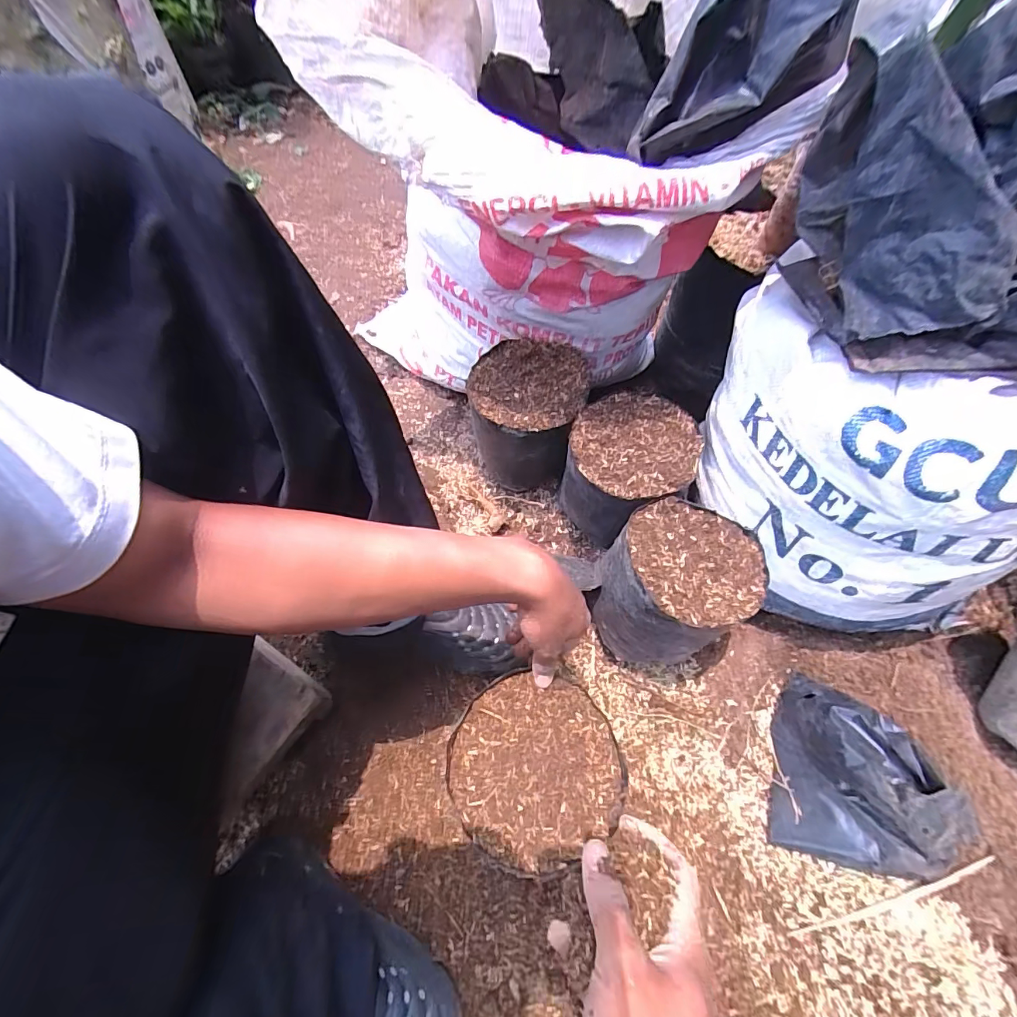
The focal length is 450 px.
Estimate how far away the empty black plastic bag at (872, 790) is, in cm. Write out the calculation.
Opposite edges: (767, 816), (974, 817)
Real span ≈ 21.3 cm
Span in the image = √((974 - 767)² + (817 - 816)²) = 207 px
Distance = focal length × real span / span in the image = 450 × 21.3 / 207 = 46.3 cm
